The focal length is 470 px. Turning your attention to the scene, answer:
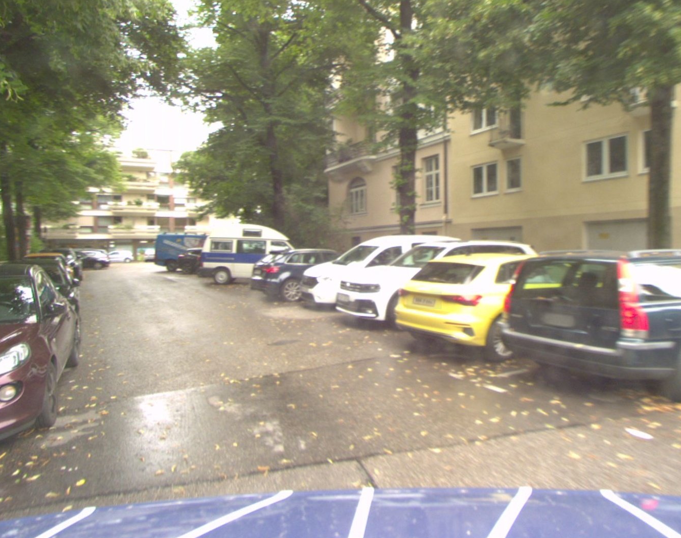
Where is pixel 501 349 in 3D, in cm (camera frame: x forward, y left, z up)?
(510, -181, -89)

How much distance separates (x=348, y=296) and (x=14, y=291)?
198 inches

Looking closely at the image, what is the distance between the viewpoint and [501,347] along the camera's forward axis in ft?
16.8

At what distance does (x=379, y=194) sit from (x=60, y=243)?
44289 mm

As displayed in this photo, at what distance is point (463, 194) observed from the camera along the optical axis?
20.8 m

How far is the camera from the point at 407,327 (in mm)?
6530

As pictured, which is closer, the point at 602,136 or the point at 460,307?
the point at 460,307

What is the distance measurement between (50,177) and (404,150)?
24.6 meters

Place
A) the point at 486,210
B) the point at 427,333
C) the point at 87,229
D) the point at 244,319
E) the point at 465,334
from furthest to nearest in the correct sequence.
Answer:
the point at 87,229, the point at 486,210, the point at 244,319, the point at 427,333, the point at 465,334

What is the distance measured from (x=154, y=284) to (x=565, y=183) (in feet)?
55.9

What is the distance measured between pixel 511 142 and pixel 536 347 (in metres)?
14.5

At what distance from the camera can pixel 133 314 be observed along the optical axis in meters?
12.1

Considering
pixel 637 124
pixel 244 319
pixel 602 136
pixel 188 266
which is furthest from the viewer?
pixel 188 266

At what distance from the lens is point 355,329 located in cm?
921

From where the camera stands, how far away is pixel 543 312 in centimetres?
469

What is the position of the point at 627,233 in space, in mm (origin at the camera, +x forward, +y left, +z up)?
(14373, -9275, 1135)

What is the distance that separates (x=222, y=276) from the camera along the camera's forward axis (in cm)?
1816

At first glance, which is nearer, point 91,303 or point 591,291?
point 591,291

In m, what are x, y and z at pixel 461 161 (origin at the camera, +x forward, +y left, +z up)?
(20.79, -5.62, 4.92)

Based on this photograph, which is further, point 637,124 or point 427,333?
point 637,124

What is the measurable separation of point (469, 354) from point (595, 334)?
192cm

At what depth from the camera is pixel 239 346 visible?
8.17m

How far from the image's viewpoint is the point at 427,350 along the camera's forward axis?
23.9 ft
